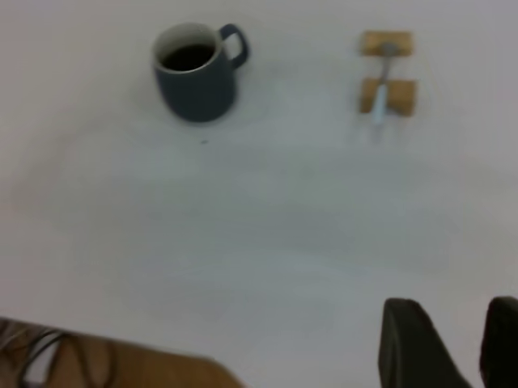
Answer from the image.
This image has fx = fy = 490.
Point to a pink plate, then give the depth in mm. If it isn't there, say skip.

skip

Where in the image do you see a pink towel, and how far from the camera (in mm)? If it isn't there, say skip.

skip

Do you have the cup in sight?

yes

